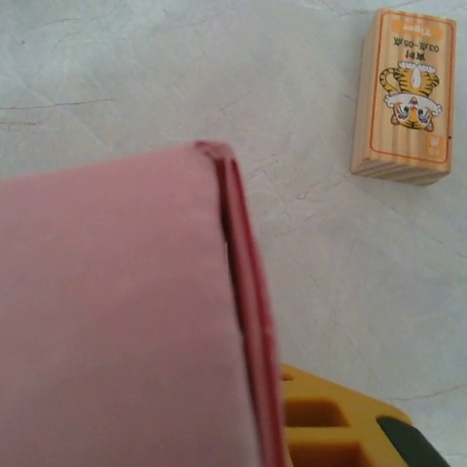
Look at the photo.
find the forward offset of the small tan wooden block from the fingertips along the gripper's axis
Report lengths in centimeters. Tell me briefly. 6.3 cm forward.
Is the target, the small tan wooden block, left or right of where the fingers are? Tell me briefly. Going by the photo, right.
